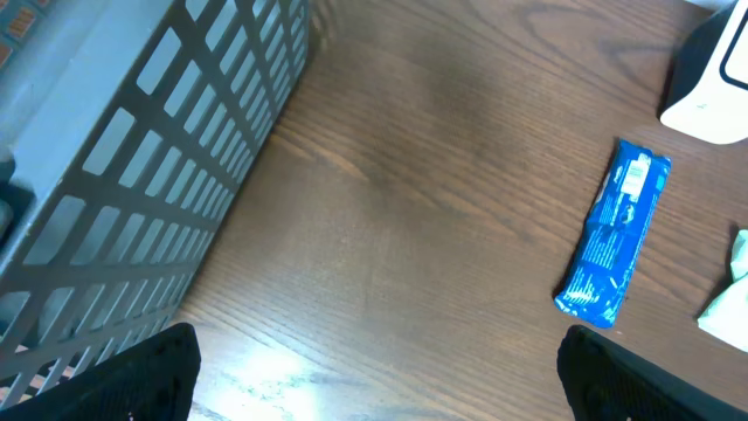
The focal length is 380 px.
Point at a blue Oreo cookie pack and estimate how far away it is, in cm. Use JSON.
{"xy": [616, 226], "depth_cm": 37.1}
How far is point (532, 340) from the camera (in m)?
0.373
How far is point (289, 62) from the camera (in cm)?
30.4
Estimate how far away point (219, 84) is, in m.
0.199
